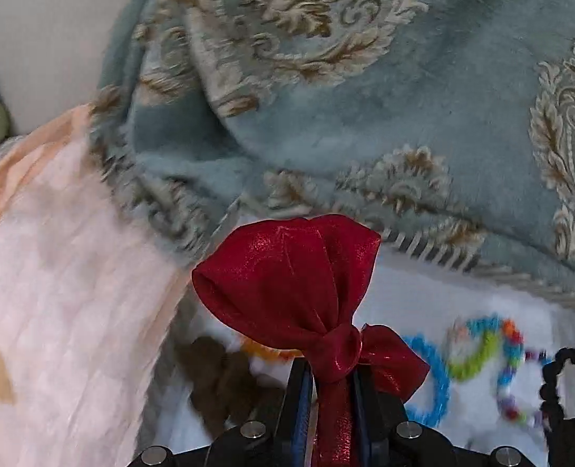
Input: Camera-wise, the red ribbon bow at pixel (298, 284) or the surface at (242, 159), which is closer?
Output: The red ribbon bow at pixel (298, 284) is closer to the camera.
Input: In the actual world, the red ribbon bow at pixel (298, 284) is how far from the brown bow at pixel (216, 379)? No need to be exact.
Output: ~0.09 meters
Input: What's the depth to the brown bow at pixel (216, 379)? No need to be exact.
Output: 0.16 meters, roughly.
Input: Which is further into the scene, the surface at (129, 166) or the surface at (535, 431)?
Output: It's the surface at (129, 166).
